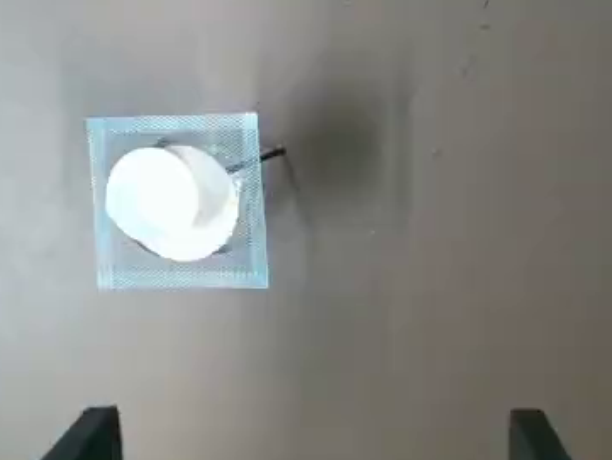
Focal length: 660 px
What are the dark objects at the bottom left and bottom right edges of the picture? The gripper's fingers
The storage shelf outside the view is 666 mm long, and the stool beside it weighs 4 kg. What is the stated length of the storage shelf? 666 mm
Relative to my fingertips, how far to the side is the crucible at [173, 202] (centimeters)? left by 11.8 cm
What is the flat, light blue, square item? It is a square piece of mesh.
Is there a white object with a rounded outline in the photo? Yes, there is.
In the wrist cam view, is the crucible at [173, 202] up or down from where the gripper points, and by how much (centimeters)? up by 0.9 cm
